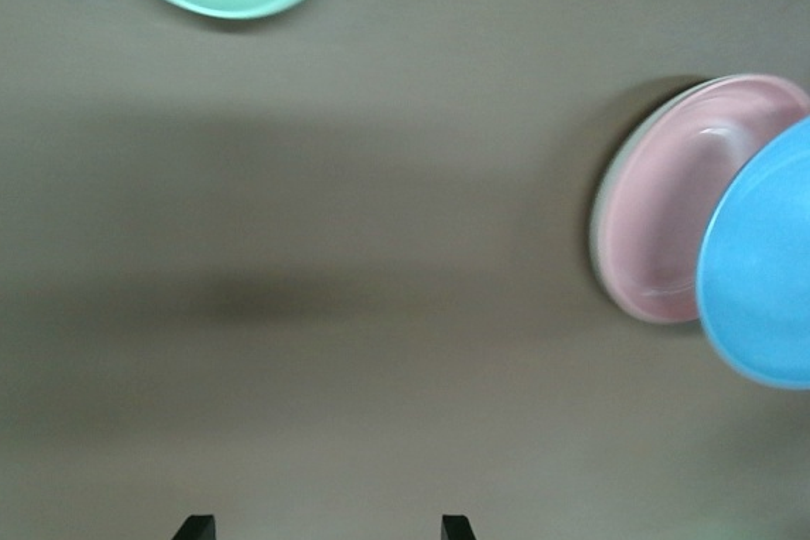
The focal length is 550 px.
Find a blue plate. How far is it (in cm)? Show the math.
Pixel: (755, 252)
Endpoints: (752, 159), (752, 378)
Size in the image = 378 - 159 = 219 px
Real size ≈ 17.7 cm
Distance = focal length * real size / size in the image = 550 * 17.7 / 219 = 44.5 cm
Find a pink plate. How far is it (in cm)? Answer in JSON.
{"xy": [666, 178], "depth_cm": 43.1}
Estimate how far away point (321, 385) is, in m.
0.472
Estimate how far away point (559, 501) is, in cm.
60.7
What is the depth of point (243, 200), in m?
0.386
